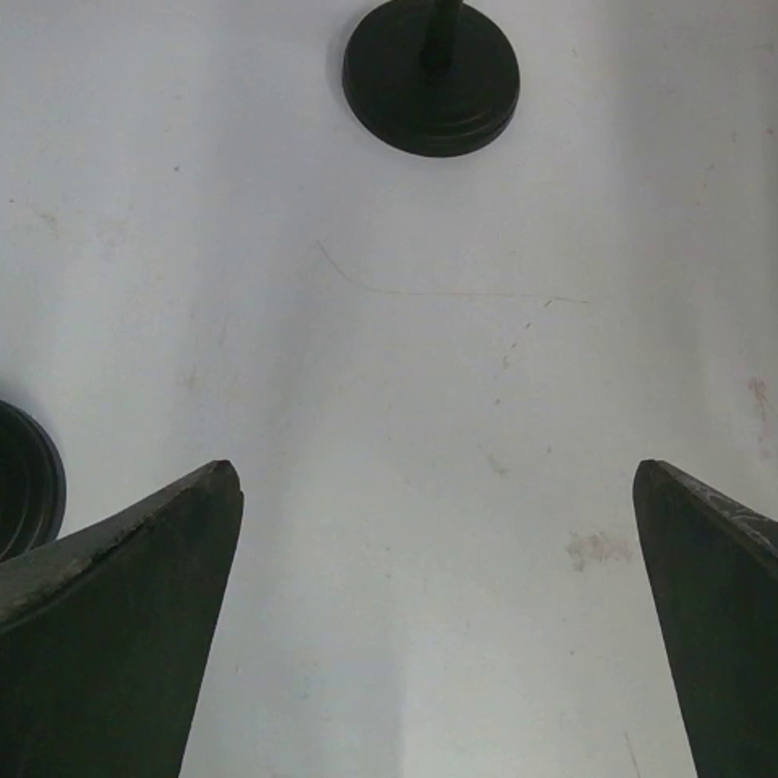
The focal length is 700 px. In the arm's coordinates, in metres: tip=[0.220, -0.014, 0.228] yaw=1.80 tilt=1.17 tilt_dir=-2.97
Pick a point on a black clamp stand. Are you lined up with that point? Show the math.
Black clamp stand: at (433, 76)
Going straight down, the gripper lands at: (379, 545)
Error right in the picture ≈ 0.028 m
Error up in the picture ≈ 0.283 m
Picture right, in the arm's axes = (cos(yaw), sin(yaw)) = (cos(1.80), sin(1.80)) = (-0.227, 0.974)
Picture up, in the arm's axes = (-sin(yaw), cos(yaw)) = (-0.974, -0.227)
Move = error right · picture right + error up · picture up = 0.028 · (-0.227, 0.974) + 0.283 · (-0.974, -0.227) = (-0.282, -0.037) m
Goal = tip + move = (0.220, -0.014) + (-0.282, -0.037) = (-0.062, -0.051) m
Length of the move = √((-0.282)² + (-0.037)²) = 0.284 m
Lined up (within 0.02 m)? 0.284 ≥ 0.02, so no
